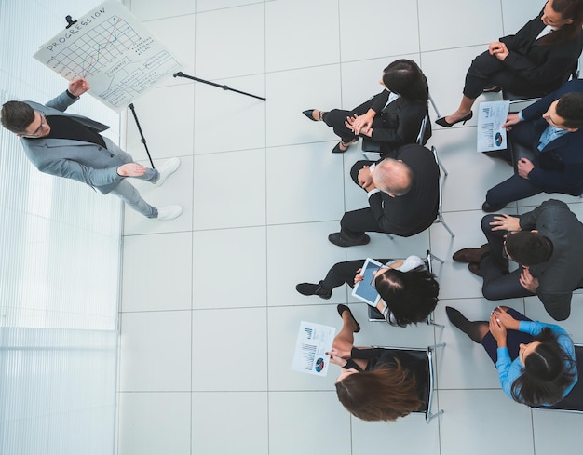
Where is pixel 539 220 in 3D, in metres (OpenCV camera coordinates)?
(1.34, -0.04, 2.46)

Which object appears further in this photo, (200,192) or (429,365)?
(200,192)

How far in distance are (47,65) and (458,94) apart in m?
2.91

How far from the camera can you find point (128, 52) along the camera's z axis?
3.03 meters

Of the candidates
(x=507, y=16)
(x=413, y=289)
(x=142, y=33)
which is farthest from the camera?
(x=507, y=16)

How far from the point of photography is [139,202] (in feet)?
11.5

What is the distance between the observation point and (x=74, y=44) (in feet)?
9.38

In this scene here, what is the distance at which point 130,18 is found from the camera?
9.40ft

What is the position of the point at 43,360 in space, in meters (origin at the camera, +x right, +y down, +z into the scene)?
(-1.63, 0.87, 3.00)

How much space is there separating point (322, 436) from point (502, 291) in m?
1.65

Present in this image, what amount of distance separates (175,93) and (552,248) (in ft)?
10.5

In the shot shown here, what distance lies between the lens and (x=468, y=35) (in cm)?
359

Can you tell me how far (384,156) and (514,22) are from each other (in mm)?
1631

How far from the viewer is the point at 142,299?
3.79 metres

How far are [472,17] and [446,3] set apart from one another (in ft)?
0.78

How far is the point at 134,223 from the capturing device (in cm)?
390

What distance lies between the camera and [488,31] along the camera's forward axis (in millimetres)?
3562

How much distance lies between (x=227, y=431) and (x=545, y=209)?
270 cm

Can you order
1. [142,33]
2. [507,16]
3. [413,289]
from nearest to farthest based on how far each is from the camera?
[413,289] → [142,33] → [507,16]

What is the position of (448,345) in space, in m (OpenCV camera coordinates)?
(1.12, 0.84, 3.26)

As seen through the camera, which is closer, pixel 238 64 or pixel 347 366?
pixel 347 366

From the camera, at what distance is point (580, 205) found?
10.5ft

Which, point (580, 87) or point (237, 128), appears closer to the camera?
point (580, 87)
